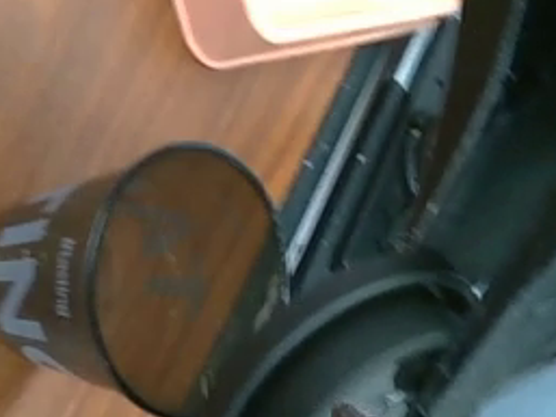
Point (340, 212) vs point (204, 152): how much deeper into the scene is the first in mm? Roughly is fine.
205 mm

Point (234, 24) vs point (498, 52): how much deeper into the scene is the first in mm? Roughly is fine.
190 mm

Point (342, 115) vs point (146, 57): how much deeper into the scene is the first in mm? Roughly is fine.
110 mm

From the camera, how far is point (319, 383) in mm? Roughly is fine.
187 mm

